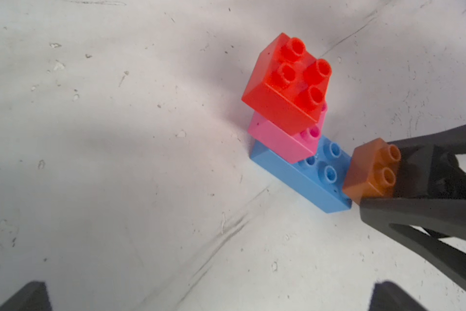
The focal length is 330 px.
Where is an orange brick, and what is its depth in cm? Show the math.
Position in the image: (369, 181)
Endpoints: (366, 197), (380, 138)
Size in pixels = sqrt((380 - 366)**2 + (197 - 138)**2) = 61 px
Physical size ~ 3.2 cm
Depth = focal length * physical size / size in pixels = 330 * 3.2 / 61 = 17.3 cm
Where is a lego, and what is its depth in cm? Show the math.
Position in the image: (314, 176)
Endpoints: (292, 188), (327, 139)
Size in pixels = sqrt((327 - 292)**2 + (188 - 139)**2) = 60 px
Physical size ~ 3.5 cm
Depth = focal length * physical size / size in pixels = 330 * 3.5 / 60 = 19.2 cm
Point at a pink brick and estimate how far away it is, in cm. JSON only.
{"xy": [295, 148], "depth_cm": 16.6}
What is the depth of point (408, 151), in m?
0.182
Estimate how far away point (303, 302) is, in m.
0.178
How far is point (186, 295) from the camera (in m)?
0.152
